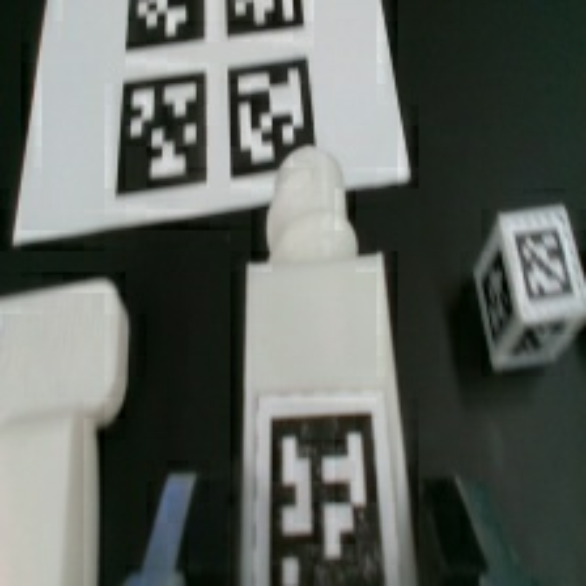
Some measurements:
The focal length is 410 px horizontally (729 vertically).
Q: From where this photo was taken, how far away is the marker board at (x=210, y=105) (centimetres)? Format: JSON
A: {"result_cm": 23.7}
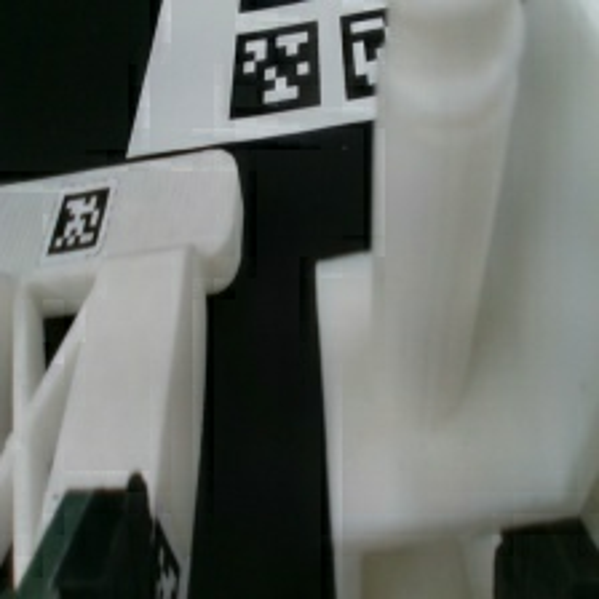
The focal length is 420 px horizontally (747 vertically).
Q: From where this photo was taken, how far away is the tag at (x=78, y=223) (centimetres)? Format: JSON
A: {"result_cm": 16.9}
